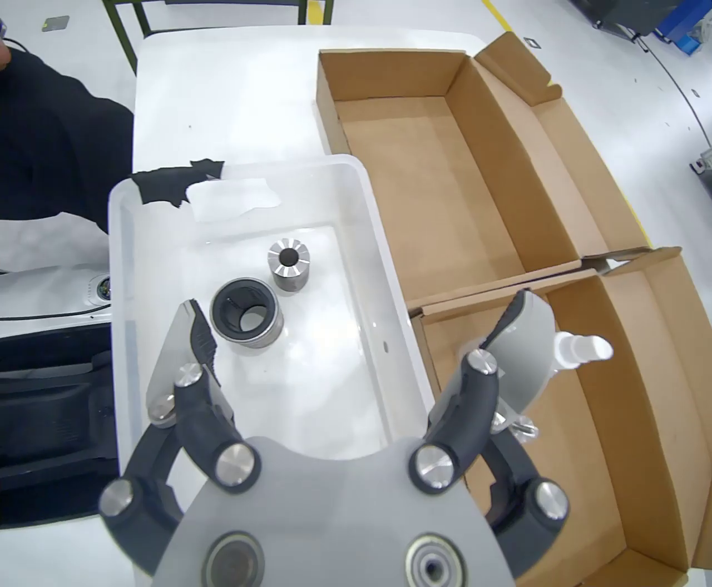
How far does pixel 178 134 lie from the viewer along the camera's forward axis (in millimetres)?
322

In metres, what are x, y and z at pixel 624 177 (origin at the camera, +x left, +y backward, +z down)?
(-1.538, -1.320, -0.584)

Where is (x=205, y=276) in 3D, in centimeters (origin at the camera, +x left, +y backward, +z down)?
(14.6, -27.6, -0.7)

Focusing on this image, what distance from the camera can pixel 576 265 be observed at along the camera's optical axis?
0.26 metres

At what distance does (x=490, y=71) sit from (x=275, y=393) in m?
0.51

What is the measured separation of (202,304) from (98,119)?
1.034 ft

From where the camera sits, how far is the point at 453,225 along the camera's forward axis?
330 millimetres

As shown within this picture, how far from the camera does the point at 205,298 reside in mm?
270

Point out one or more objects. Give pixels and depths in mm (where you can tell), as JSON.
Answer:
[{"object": "white spray bottle", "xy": [578, 350], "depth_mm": 163}, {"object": "small slotted steel collet", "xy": [287, 263], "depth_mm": 243}, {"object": "black inner ring", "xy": [246, 318]}]

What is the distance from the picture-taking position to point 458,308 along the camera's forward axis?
238 millimetres

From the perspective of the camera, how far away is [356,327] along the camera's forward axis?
0.28 metres

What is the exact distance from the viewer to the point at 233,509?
5.1cm

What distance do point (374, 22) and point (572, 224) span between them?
177.4 centimetres

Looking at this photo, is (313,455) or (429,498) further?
(313,455)

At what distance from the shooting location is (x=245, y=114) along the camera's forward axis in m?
0.34

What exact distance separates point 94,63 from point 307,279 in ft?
5.21

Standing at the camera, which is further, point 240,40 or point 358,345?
point 240,40

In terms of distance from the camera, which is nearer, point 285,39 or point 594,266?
point 594,266
